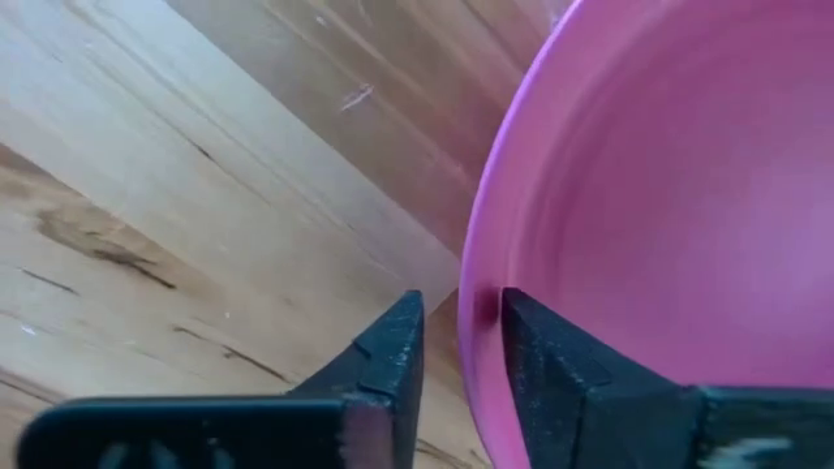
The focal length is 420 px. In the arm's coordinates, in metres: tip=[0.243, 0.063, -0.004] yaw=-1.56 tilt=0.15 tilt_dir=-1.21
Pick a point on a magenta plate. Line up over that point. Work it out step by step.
Magenta plate: pixel (652, 196)
Going straight down, the gripper lands at: (465, 307)
Gap right in the picture ≈ 0.050 m
Gap up in the picture ≈ 0.027 m
Picture right, in the arm's axes = (cos(yaw), sin(yaw)) = (cos(-1.56), sin(-1.56)) = (0.011, -1.000)
Picture up, in the arm's axes = (-sin(yaw), cos(yaw)) = (1.000, 0.011)
Move = gap right * picture right + gap up * picture up = 0.050 * (0.011, -1.000) + 0.027 * (1.000, 0.011) = (0.028, -0.050) m
Target = tip + move = (0.243, 0.063) + (0.028, -0.050) = (0.271, 0.013) m
Length of the move = sqrt(0.028^2 + (-0.050)^2) = 0.057 m
Lined up before the move (within 0.02 m)? 0.057 >= 0.02, so no
